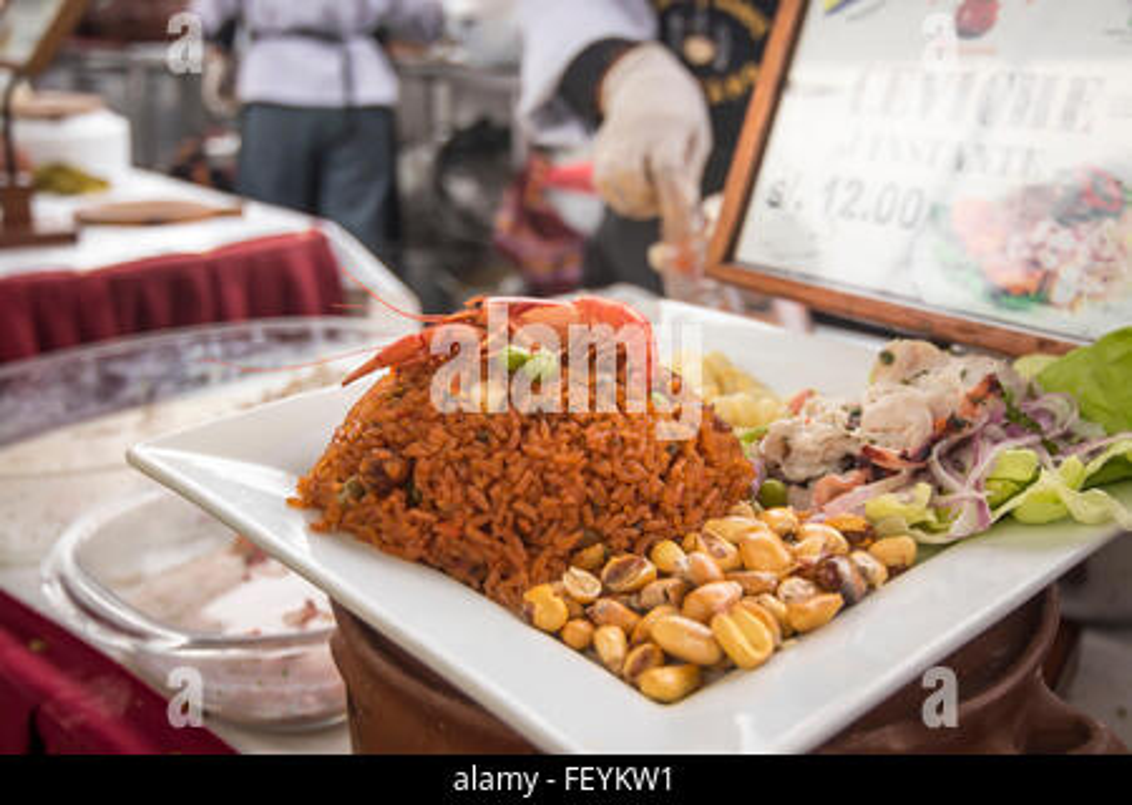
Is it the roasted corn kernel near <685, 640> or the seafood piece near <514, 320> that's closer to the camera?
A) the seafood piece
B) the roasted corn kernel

B

